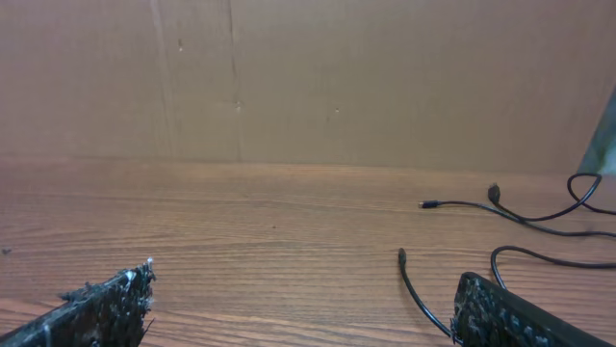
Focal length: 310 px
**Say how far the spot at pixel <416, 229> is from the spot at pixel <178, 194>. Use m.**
0.386 m

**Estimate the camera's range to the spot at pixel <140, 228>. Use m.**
0.437 m

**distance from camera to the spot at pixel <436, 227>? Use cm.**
44.0 cm

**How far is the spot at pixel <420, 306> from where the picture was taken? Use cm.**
29.5 cm

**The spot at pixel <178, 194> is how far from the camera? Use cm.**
53.1 cm

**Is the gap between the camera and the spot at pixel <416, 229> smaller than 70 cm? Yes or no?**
yes

